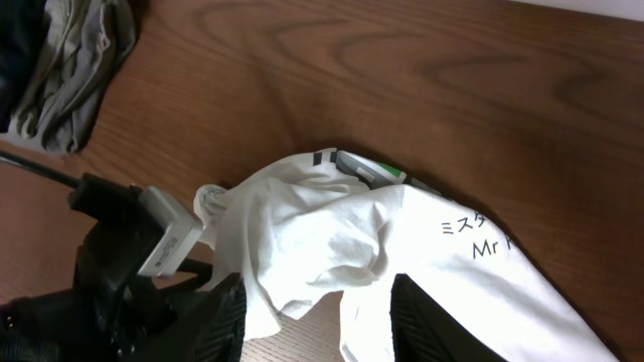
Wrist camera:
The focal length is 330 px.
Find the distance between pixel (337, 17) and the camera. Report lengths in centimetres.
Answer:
39.7
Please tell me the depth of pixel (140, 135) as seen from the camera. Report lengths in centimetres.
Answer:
41.5
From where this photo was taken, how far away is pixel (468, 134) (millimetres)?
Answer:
338
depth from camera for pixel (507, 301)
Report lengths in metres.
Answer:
0.289
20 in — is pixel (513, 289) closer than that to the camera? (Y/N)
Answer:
Y.
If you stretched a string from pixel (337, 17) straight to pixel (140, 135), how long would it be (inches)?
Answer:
11.4
